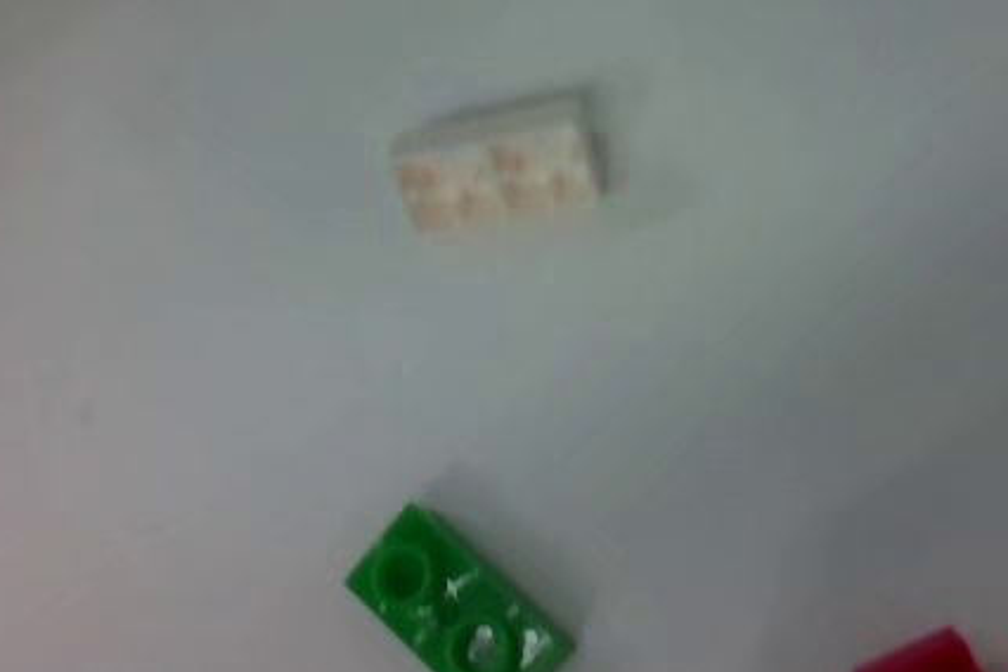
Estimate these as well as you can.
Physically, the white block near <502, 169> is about 0.035 m in length.
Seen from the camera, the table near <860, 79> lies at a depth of 0.234 m.
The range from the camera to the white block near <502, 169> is 0.234 m.
